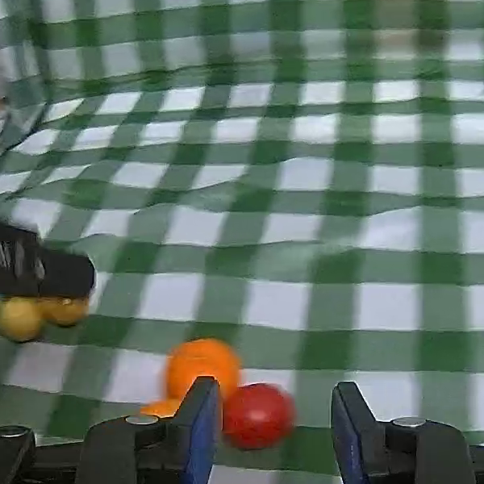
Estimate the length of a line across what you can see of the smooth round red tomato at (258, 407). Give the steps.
Real size ≈ 3.0 cm
Endpoints: (258, 383), (258, 448)
Size in the image = 448 - 383 = 65 px
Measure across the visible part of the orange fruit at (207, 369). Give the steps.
Real size ≈ 3.5 cm
Endpoints: (166, 369), (239, 369)
Size in the image = 239 - 166 = 73 px
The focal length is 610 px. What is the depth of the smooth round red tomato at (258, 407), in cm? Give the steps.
Depth = focal length × real size / size in the image = 610 × 3.0 / 65 = 28.2 cm
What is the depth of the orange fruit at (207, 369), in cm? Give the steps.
Depth = focal length × real size / size in the image = 610 × 3.5 / 73 = 29.2 cm
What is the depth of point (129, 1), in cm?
49.0
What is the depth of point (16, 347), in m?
0.320
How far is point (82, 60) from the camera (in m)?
0.523
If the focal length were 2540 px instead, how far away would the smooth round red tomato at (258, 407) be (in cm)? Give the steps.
Depth = focal length × real size / size in the image = 2540 × 3.0 / 65 = 117.2 cm
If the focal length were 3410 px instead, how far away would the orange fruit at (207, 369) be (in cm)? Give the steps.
Depth = focal length × real size / size in the image = 3410 × 3.5 / 73 = 163.5 cm
